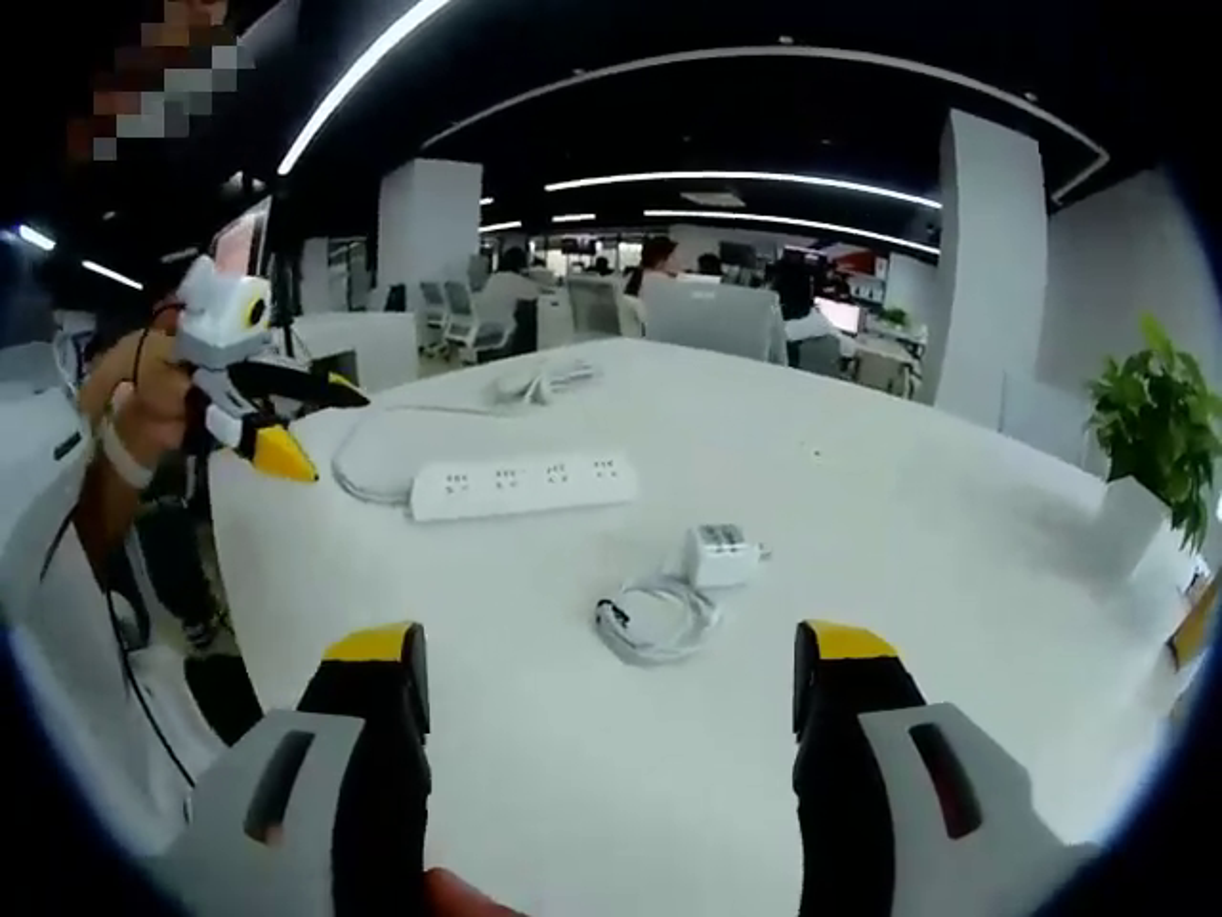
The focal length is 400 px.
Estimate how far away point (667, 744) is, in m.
0.16
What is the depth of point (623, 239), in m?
4.76
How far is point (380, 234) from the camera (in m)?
3.87
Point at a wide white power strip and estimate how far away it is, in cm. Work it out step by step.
Location: (579, 478)
Opposite edges: (410, 494), (637, 476)
Size in the image = sqrt((637 - 410)**2 + (494 - 476)**2) = 228 px
Physical size ~ 20.6 cm
Distance = focal length * physical size / size in the image = 400 * 20.6 / 228 = 36.1 cm
